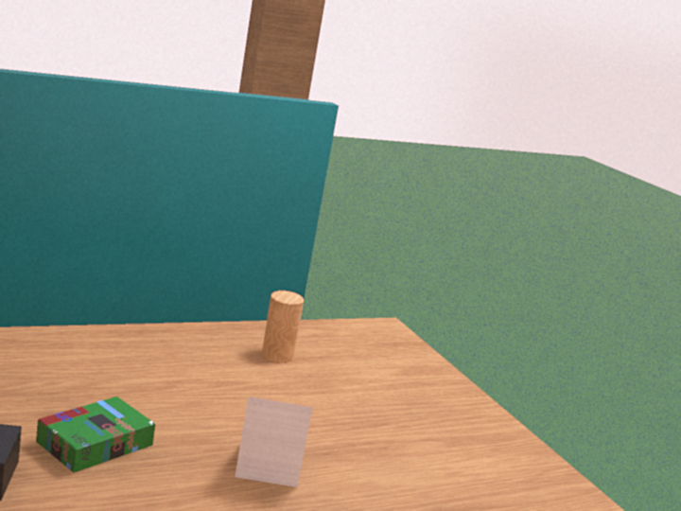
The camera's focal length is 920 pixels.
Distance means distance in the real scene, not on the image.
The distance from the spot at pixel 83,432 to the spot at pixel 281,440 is 143 millimeters.
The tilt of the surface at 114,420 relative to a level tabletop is 0°.
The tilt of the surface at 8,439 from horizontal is 1°.
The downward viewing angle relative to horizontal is 18°.
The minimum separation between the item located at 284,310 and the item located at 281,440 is 153 millimeters.
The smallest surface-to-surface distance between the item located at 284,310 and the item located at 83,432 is 188 millimeters.
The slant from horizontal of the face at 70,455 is 89°.
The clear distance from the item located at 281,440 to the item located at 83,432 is 67 millimeters.
